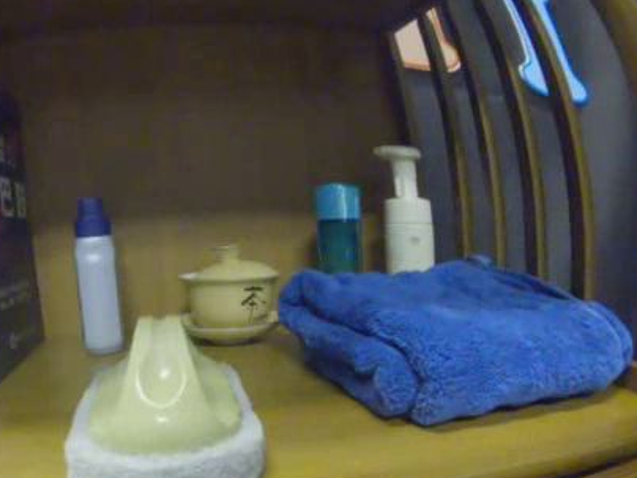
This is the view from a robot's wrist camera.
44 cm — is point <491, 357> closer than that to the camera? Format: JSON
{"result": true}

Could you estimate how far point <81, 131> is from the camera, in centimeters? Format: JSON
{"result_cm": 45.8}

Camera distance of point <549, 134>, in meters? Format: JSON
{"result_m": 0.735}

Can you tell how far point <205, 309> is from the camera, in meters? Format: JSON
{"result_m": 0.389}

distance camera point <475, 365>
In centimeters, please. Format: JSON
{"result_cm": 21.9}

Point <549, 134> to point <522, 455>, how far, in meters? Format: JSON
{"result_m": 0.683}

